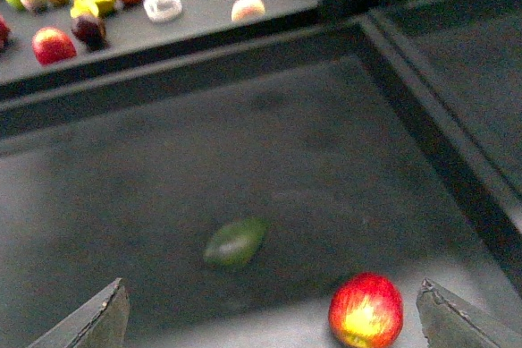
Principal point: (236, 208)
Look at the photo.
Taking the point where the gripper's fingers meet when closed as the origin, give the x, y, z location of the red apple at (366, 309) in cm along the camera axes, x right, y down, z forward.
12.7, 8.3, 27.0
